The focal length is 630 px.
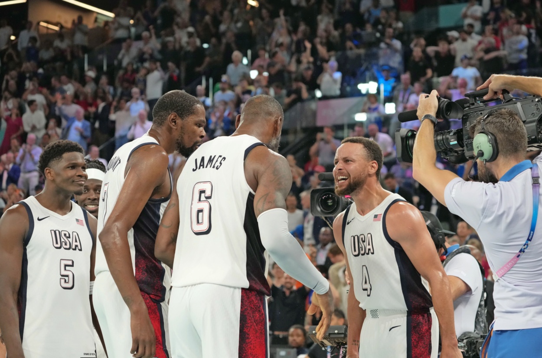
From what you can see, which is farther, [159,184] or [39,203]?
[39,203]

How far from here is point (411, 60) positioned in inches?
492

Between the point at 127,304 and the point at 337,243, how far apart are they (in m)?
1.80

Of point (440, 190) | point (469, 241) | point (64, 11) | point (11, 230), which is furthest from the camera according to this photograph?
point (64, 11)

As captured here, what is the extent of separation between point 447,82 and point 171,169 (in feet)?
17.7

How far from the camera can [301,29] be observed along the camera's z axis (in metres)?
14.7

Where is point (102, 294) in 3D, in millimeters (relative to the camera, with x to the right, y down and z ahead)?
(-979, 675, 3646)

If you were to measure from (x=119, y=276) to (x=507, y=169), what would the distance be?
6.84ft

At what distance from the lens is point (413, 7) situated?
14.3 meters

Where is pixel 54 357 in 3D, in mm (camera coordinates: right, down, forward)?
(-1447, 1192, 4184)

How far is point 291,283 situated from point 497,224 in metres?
5.78

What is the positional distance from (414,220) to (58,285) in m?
2.44

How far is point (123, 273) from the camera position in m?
3.39

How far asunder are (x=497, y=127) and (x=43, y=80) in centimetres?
1704

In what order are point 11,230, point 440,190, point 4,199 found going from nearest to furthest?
1. point 440,190
2. point 11,230
3. point 4,199

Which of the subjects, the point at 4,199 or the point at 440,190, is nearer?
the point at 440,190

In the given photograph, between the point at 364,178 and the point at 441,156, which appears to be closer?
the point at 441,156

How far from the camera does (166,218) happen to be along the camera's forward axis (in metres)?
3.57

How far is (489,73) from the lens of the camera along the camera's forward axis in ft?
37.8

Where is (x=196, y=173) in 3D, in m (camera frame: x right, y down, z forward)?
(-0.41, -0.03, 3.47)

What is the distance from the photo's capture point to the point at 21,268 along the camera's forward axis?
4.25 meters

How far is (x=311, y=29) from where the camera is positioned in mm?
15336

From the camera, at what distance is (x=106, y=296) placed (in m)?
3.63
